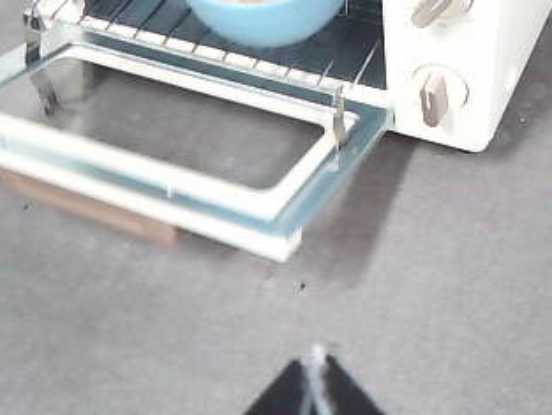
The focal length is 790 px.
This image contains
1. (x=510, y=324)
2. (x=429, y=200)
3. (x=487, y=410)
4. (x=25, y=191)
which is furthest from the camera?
(x=25, y=191)

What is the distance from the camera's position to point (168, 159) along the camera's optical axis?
0.592 metres

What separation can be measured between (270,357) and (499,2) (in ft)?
0.797

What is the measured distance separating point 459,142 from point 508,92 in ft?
0.165

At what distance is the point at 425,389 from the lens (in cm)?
45.4

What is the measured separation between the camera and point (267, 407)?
0.355ft

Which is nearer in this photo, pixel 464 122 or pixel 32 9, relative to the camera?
pixel 464 122

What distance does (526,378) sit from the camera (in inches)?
17.64

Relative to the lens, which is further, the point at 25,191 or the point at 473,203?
the point at 25,191

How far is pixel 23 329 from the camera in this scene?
0.520 metres

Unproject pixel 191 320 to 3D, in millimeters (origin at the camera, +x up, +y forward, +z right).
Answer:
(-72, 505, -53)

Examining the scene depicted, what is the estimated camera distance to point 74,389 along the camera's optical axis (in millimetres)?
489

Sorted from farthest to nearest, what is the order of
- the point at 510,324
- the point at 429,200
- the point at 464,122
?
the point at 429,200
the point at 464,122
the point at 510,324

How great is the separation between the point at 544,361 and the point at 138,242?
10.83 inches

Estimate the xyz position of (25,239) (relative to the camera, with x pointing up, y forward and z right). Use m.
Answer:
(-0.022, 0.566, -0.174)

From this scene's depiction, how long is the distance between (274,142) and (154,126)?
0.097 m

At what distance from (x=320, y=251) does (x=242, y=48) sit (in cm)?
16.1

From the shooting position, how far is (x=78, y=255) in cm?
55.0

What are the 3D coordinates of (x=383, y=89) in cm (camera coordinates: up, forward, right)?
(8.0, 53.8, 7.3)

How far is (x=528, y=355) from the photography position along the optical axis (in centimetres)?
45.6

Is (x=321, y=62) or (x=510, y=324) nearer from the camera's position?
(x=510, y=324)

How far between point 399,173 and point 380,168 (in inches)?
0.57

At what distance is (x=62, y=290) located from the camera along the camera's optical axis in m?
0.534
